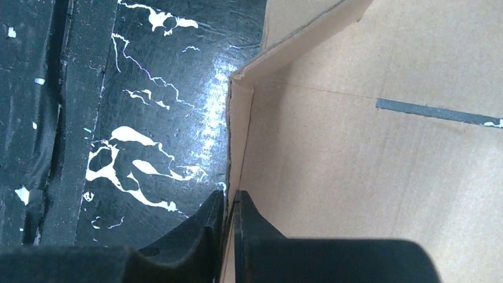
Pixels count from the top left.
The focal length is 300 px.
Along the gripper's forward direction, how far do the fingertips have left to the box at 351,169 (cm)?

0.9

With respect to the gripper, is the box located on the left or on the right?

right

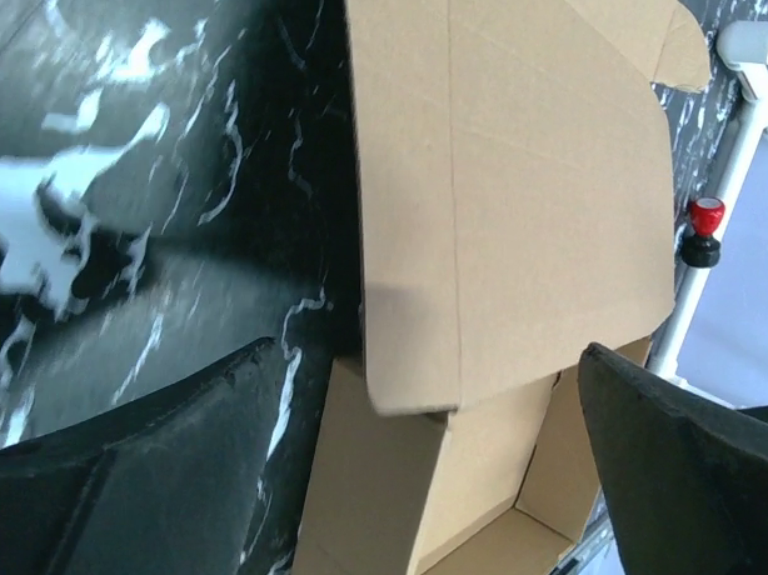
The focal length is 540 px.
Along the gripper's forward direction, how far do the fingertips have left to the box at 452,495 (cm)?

3.9

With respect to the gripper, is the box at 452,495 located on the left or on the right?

right

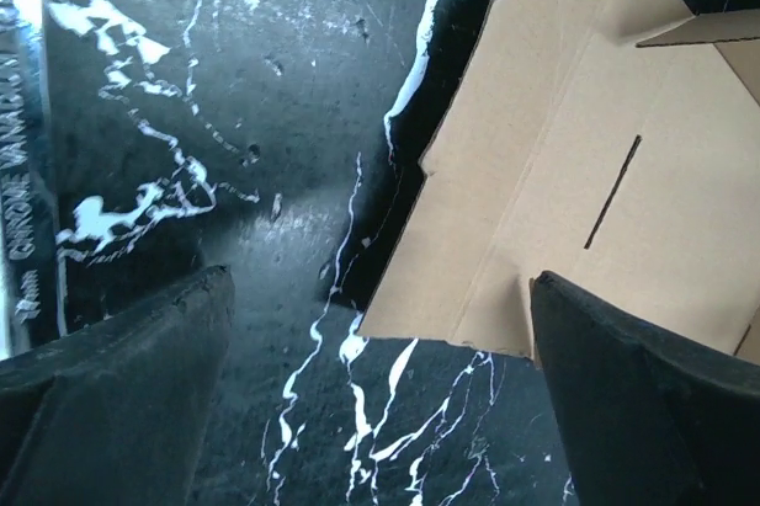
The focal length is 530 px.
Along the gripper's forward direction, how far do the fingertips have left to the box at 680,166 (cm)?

11.9

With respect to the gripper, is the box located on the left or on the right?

right

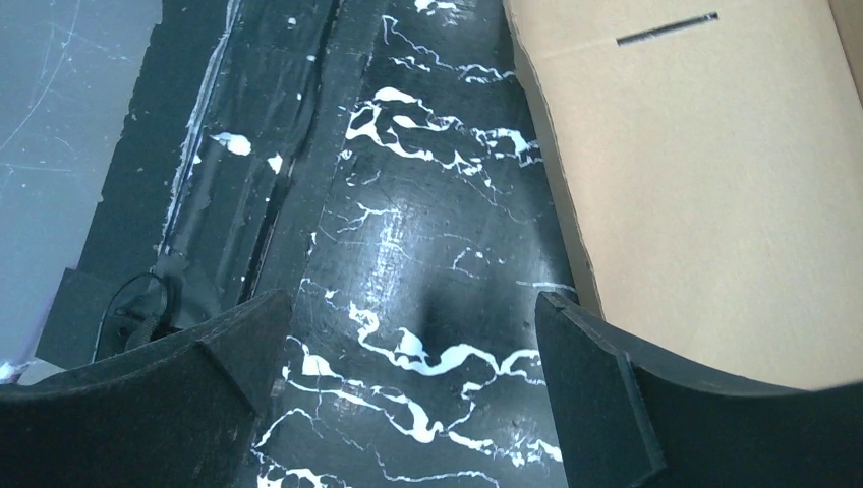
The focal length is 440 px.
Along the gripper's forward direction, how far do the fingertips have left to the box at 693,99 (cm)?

15.0

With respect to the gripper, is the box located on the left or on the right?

right

